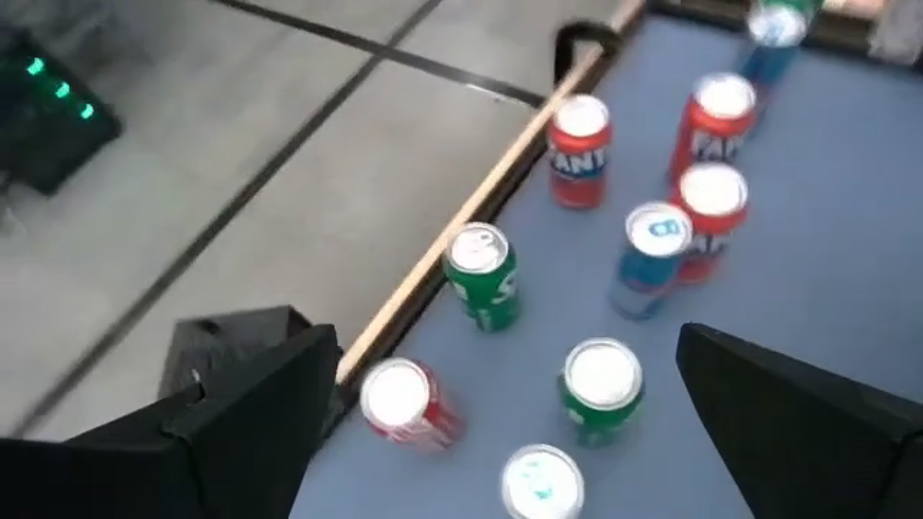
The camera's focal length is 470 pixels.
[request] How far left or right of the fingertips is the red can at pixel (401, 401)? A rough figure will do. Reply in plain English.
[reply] 6 cm left.
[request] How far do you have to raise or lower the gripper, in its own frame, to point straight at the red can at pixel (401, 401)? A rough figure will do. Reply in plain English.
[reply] Around 17 cm down, I think.
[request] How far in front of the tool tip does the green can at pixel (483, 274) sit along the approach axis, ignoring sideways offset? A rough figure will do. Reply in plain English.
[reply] About 29 cm, forward only.
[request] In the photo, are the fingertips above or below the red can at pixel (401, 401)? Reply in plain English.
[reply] The fingertips appear above the red can at pixel (401, 401) in the photo.
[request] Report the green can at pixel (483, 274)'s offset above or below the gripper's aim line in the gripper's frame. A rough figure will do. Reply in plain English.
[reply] Shift 9 cm down.
